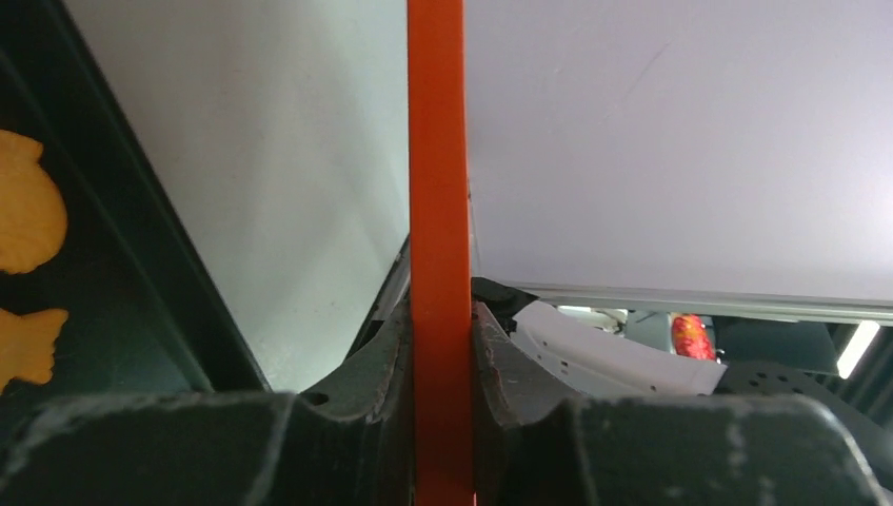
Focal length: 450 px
To be in line with the orange cookie seen at x=32, y=206, the fingertips should slide 145 millimeters to the left.
I need to move sideways to line up with the tray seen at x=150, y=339, and the move is 146 millimeters to the left.
In the pointing direction, the distance still to close between the jaws and the tray is 28 millimeters.
The fingertips would draw even with the orange cookie seen at x=32, y=206 after a forward move of 33 millimeters.
